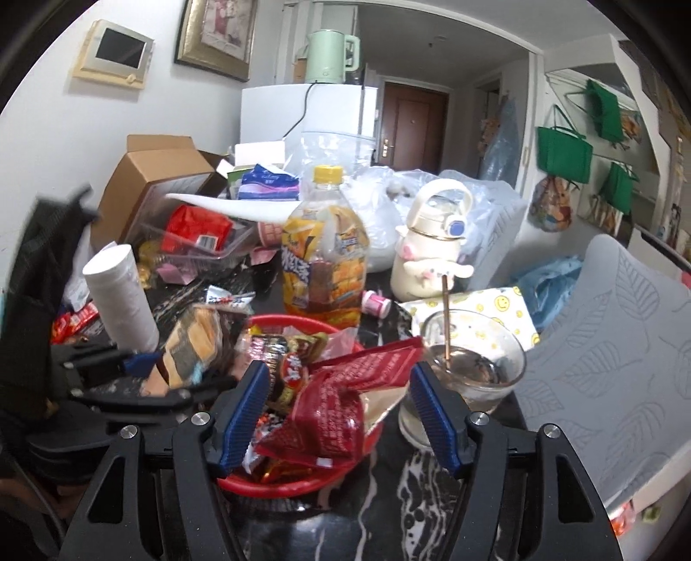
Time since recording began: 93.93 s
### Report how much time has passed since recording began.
93.93 s have passed since recording began.

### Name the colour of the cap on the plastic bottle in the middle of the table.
The bottle's cap is yellow.

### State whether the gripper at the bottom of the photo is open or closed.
The gripper is open.

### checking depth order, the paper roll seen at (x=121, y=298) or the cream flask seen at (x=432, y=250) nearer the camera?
Going with the paper roll.

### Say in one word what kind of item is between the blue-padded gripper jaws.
Packet

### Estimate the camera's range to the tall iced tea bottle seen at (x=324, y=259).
Looks like 25.7 centimetres.

